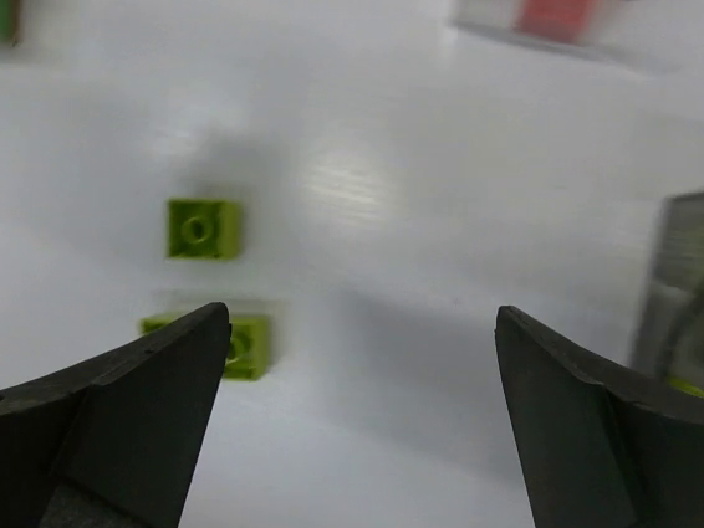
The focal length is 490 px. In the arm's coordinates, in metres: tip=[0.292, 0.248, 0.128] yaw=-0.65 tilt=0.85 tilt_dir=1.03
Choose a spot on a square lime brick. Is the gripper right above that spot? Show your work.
Square lime brick: at (203, 226)
Going straight down, the gripper lands at: (394, 283)
Offset right in the picture: about -0.097 m
Offset up in the picture: about 0.030 m
Picture right, in the arm's axes = (cos(yaw), sin(yaw)) = (cos(-0.65), sin(-0.65)) = (0.796, -0.605)
Picture up, in the arm's axes = (-sin(yaw), cos(yaw)) = (0.605, 0.796)
Move = offset right * picture right + offset up * picture up = -0.097 * (0.796, -0.605) + 0.030 * (0.605, 0.796) = (-0.059, 0.083) m
Goal = tip + move = (0.292, 0.248) + (-0.059, 0.083) = (0.233, 0.331) m
Length of the move = sqrt((-0.059)^2 + 0.083^2) = 0.102 m
Lined up (within 0.02 m)? 0.102 >= 0.02, so no
